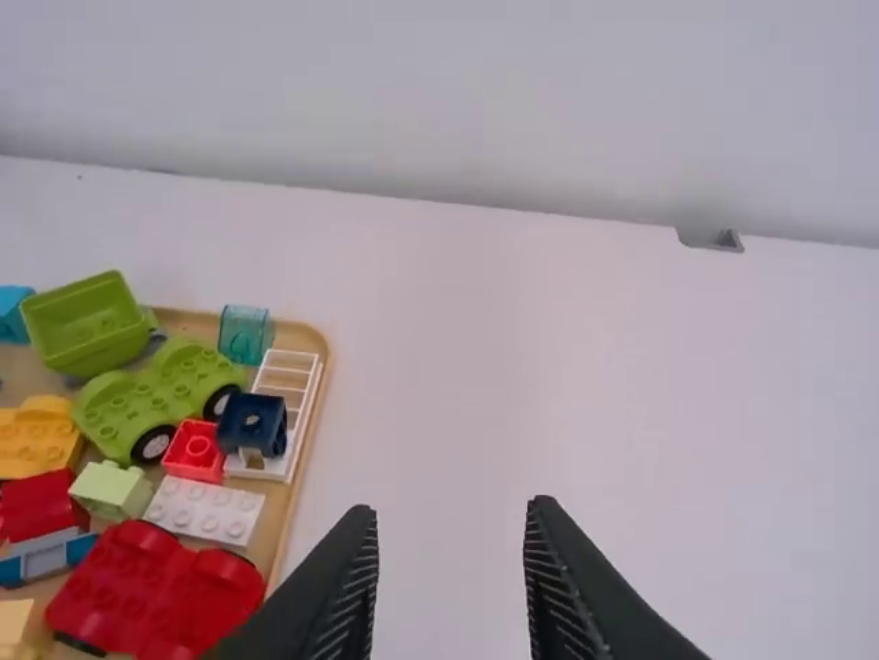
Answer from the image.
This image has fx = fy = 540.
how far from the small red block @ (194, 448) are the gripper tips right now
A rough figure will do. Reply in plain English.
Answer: Something like 28 cm.
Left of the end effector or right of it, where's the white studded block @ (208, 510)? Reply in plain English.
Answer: Should be left.
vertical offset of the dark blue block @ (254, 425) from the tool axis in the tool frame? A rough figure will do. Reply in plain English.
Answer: The up/down offset of the dark blue block @ (254, 425) from the tool axis, in gripper coordinates, is 11 cm down.
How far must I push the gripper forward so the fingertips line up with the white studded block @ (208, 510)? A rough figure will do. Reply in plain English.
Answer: 16 cm from the fingertips.
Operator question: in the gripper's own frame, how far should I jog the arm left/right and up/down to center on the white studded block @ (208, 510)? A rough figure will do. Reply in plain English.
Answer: The gripper should go 14 cm to the left and 16 cm down.
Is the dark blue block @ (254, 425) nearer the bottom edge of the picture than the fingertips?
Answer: No.
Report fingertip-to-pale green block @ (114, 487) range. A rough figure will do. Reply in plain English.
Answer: 28 cm away.
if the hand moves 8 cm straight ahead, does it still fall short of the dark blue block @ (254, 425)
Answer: yes
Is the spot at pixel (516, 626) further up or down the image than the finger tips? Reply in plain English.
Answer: The spot at pixel (516, 626) is further down in the image.
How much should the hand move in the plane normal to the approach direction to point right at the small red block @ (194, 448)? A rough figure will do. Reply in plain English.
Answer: Aligning the claw with the small red block @ (194, 448) in the end effector's frame takes 16 cm to the left and 13 cm down.
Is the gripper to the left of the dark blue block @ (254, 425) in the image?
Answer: no
